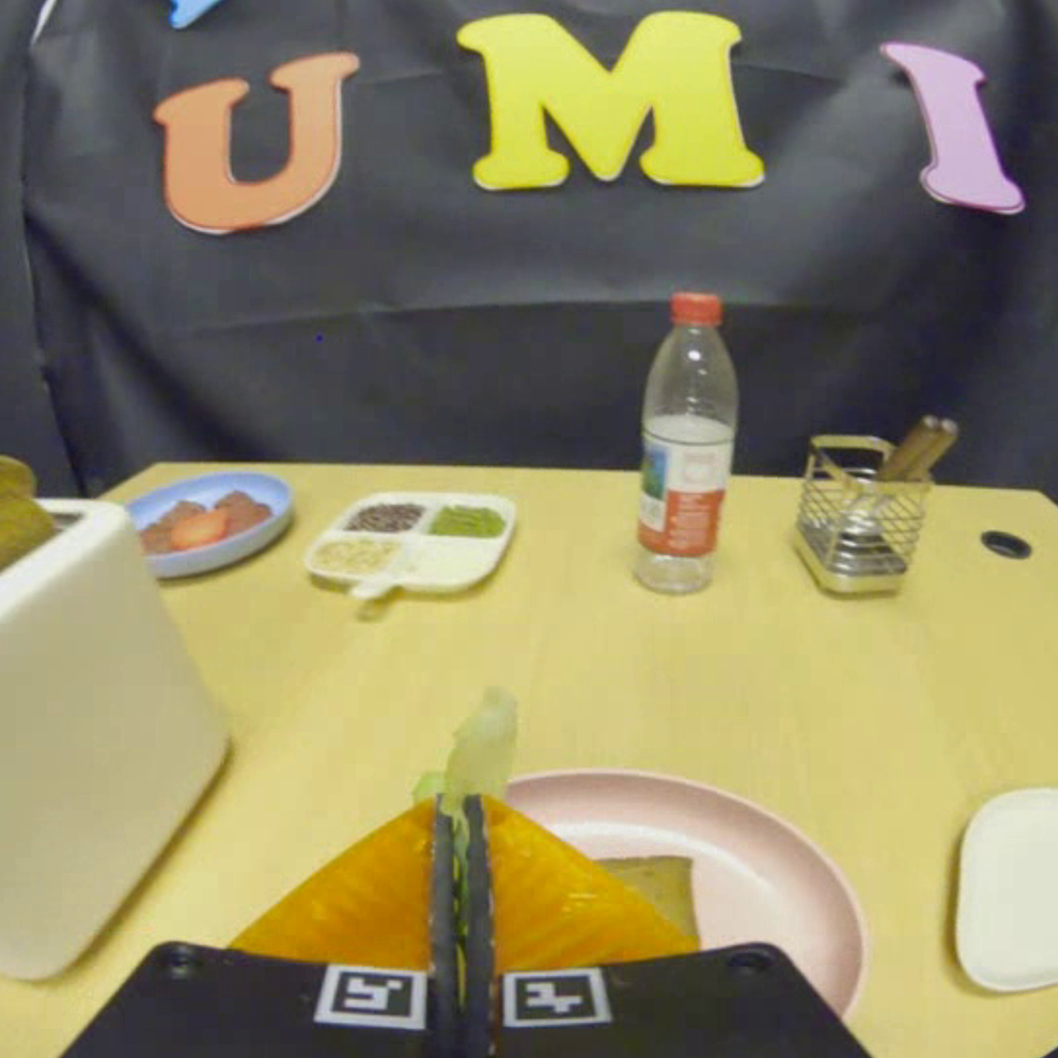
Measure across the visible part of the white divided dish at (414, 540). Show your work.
True span ≈ 16.8 cm
Edge pixels: (310, 546), (507, 546)
Span in pixels = 507 - 310 = 197 px
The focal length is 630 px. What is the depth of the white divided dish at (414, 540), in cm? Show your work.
Depth = focal length · true span / span in pixels = 630 · 16.8 / 197 = 53.7 cm
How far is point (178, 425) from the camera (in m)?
0.87
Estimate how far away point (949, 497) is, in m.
0.58
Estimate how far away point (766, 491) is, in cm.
60.8
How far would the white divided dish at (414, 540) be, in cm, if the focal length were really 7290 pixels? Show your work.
Depth = focal length · true span / span in pixels = 7290 · 16.8 / 197 = 621.7 cm
